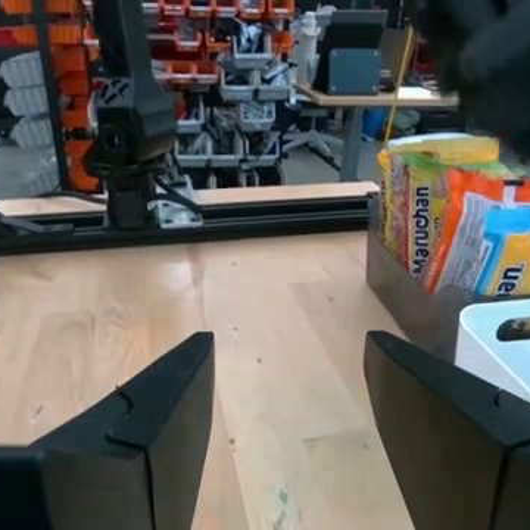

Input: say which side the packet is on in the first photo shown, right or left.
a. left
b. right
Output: b
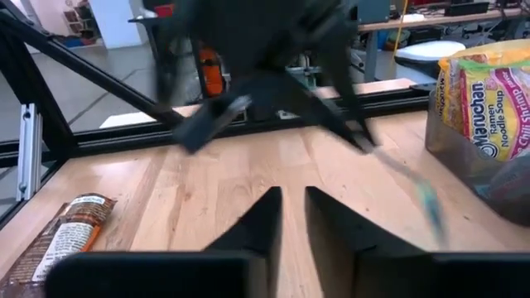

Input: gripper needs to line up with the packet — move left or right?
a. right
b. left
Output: b
